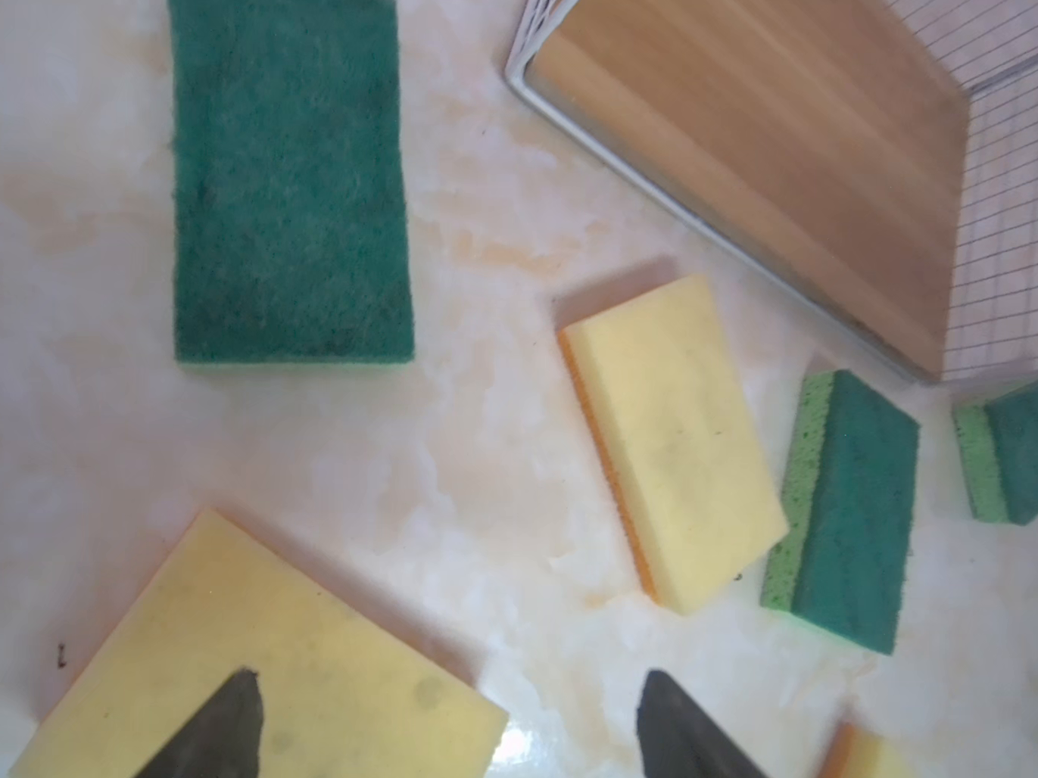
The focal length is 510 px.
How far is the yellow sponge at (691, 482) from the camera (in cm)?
19.6
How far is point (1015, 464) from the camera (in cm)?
30.2
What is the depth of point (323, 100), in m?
0.158
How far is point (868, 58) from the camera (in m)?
0.287
